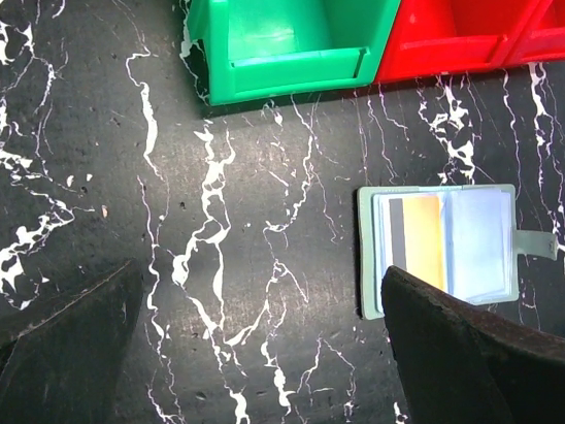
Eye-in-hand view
- Of the spot at x=59, y=67 and the spot at x=327, y=157, which one is farther from the camera?
- Farther: the spot at x=327, y=157
- Depth estimate for the spot at x=130, y=284, please. Use centimetres.
- It's about 13.4 cm away.
- What is the distance between the spot at x=130, y=284 and the spot at x=327, y=157, measured point to point (centimetres)?
- Roughly 21.2 cm.
- Find the depth of the spot at x=426, y=263. Use centimetres.
- Looks like 33.3 cm.
- Is the spot at x=144, y=23 at less than 19 cm from the camera? True or false?
- False
